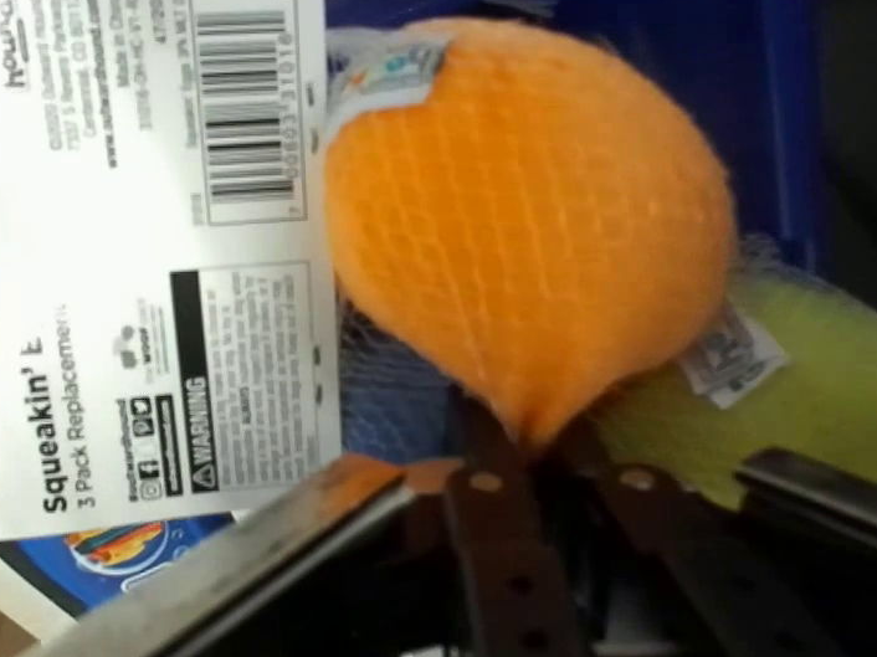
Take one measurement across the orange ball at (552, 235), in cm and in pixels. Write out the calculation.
Real span ≈ 6.0 cm
Opposite edges: (402, 108), (685, 348)
Apparent span = √((685 - 402)² + (348 - 108)²) = 371 px
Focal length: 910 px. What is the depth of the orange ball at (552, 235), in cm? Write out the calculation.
Distance from the camera = focal length · real span / apparent span = 910 · 6.0 / 371 = 14.7 cm
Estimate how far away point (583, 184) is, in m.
0.139
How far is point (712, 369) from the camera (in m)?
0.157
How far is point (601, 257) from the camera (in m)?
0.140
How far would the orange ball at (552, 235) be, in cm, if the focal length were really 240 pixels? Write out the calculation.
Distance from the camera = focal length · real span / apparent span = 240 · 6.0 / 371 = 3.9 cm
